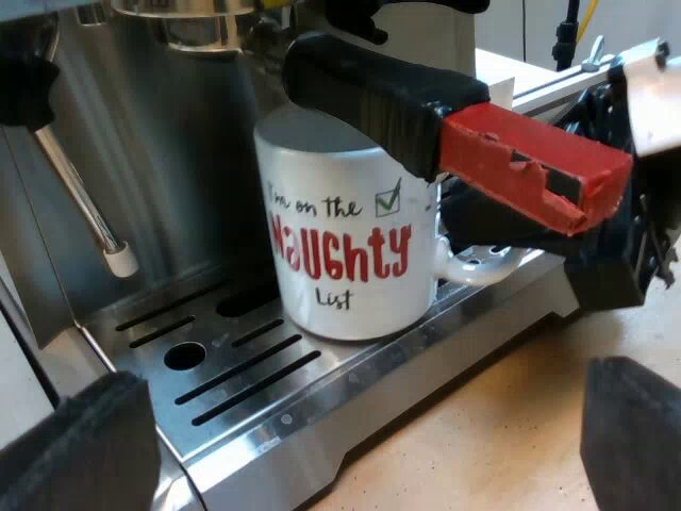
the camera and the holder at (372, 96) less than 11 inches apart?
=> yes
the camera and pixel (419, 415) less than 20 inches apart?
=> yes
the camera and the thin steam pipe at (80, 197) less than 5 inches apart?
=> no
